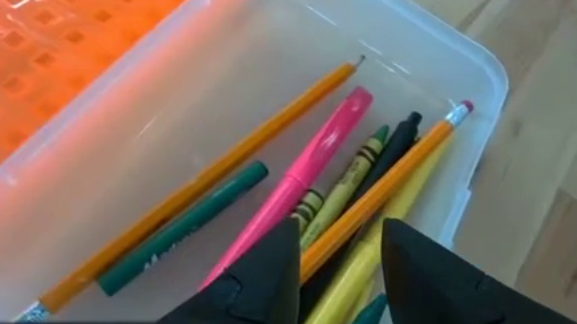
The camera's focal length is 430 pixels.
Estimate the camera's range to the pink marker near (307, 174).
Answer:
about 17.9 centimeters
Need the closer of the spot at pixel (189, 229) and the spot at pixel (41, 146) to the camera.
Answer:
the spot at pixel (41, 146)
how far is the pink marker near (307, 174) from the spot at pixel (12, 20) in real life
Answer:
about 15.3 centimeters
